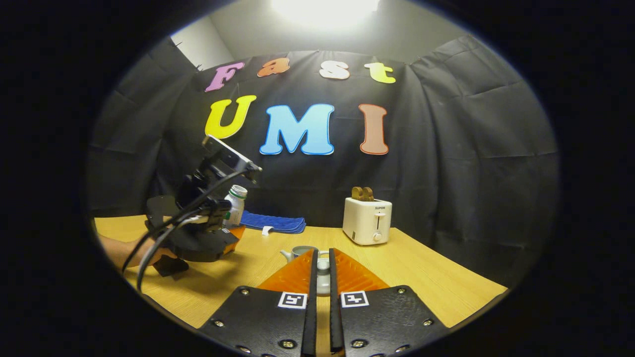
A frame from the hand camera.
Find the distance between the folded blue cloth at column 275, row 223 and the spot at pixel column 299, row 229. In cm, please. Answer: 11.6
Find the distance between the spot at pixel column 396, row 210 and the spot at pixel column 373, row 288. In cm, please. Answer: 71.2
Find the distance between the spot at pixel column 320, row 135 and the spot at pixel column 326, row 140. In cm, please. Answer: 4.1
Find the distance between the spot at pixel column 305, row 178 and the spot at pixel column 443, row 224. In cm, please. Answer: 68.1
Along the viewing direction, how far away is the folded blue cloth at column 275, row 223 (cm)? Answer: 65.0
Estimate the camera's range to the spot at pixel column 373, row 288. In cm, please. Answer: 7.1
